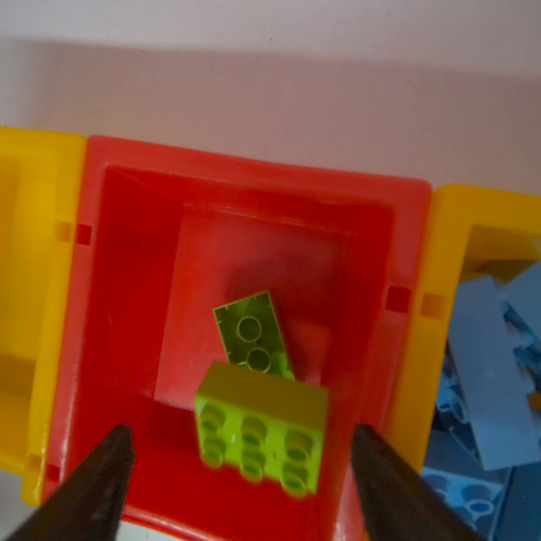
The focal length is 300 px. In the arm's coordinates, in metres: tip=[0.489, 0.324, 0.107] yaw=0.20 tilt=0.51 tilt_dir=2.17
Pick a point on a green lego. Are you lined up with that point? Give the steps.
Green lego: at (262, 415)
Going straight down, the gripper lands at: (247, 412)
Error right in the image ≈ 0.005 m
Error up in the image ≈ 0.000 m
Image right, in the arm's axes = (cos(yaw), sin(yaw)) = (cos(0.20), sin(0.20)) = (0.980, 0.199)
Image up, in the arm's axes = (-sin(yaw), cos(yaw)) = (-0.199, 0.980)
Move = error right · image right + error up · image up = 0.005 · (0.980, 0.199) + 0.000 · (-0.199, 0.980) = (0.005, 0.001) m
Goal = tip + move = (0.489, 0.324) + (0.005, 0.001) = (0.494, 0.325) m
Length of the move = √(0.005² + 0.001²) = 0.005 m
Lined up (within 0.02 m)? 0.005 < 0.02, so yes
